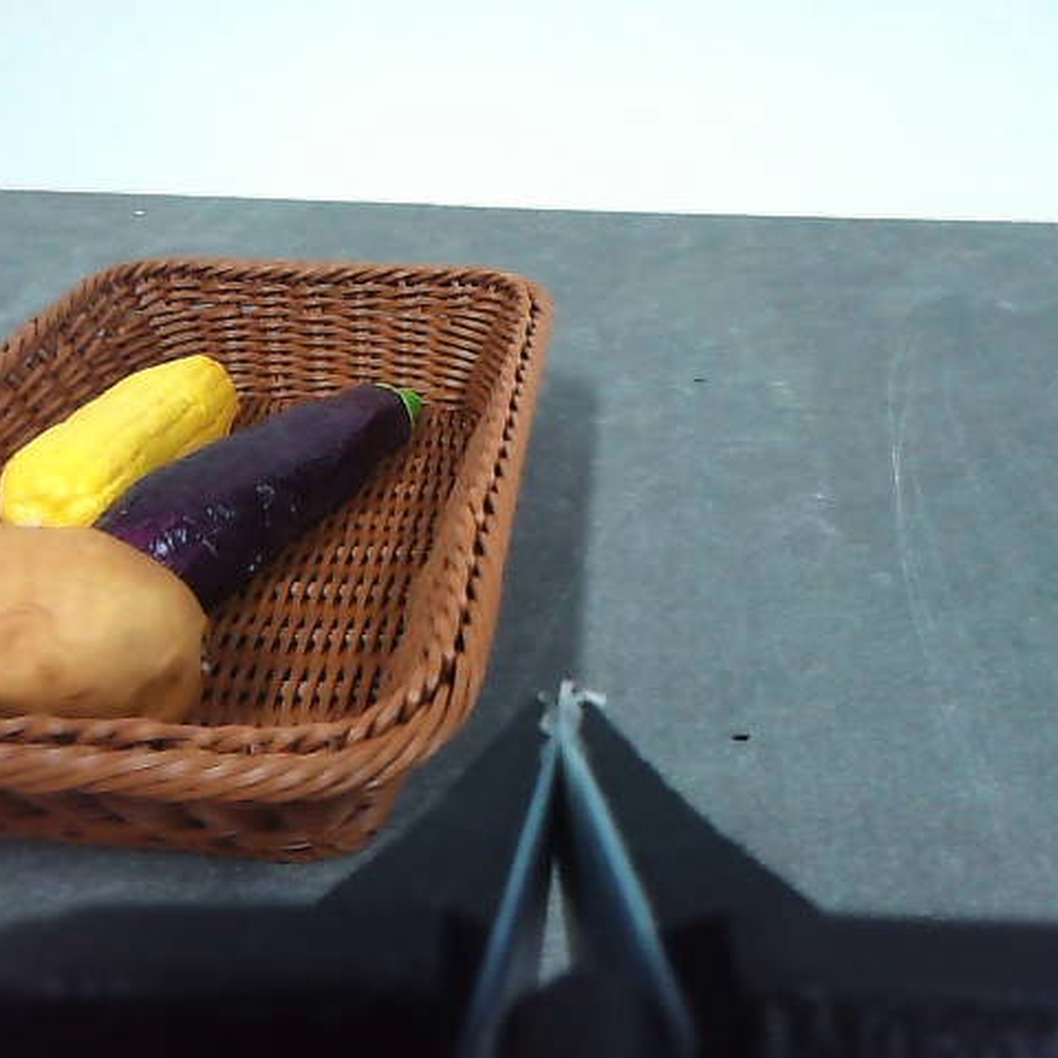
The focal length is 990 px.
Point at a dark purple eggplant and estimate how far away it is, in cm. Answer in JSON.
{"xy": [212, 516], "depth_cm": 29.4}
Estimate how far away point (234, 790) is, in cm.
19.8
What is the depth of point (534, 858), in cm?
9.9
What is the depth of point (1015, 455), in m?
0.434
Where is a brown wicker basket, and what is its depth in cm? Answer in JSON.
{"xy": [349, 655], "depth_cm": 30.1}
